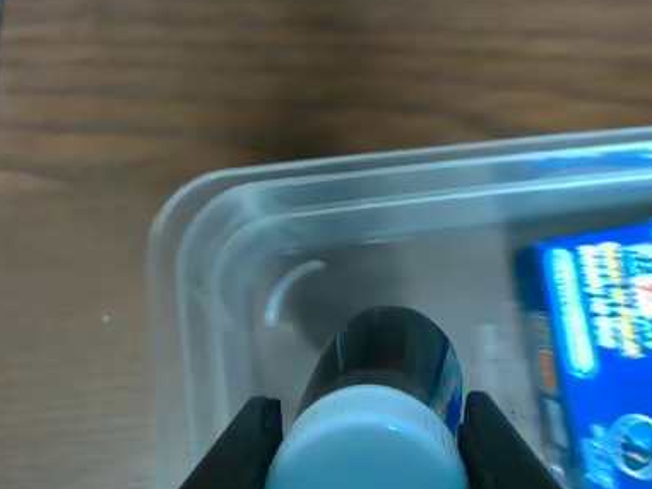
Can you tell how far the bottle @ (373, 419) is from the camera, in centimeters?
7 centimeters
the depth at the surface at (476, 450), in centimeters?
7 centimeters
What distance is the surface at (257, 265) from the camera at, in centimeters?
22 centimeters
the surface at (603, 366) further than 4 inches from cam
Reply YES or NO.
YES
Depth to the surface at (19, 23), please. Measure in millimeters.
231 millimeters
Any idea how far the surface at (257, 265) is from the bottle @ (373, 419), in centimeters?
15 centimeters
